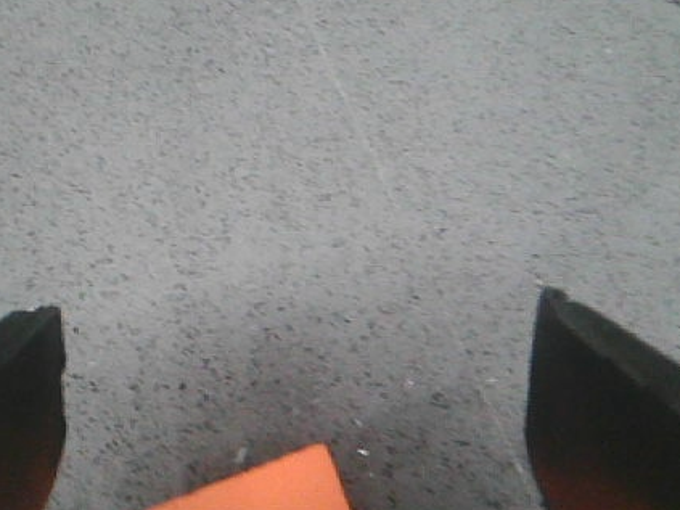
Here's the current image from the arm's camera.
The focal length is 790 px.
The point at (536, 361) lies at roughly 11.3cm from the camera.
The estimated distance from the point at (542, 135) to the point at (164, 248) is 18.5cm.
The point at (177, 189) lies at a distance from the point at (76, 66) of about 8.2cm.
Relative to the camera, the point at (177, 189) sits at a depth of 33.1cm.
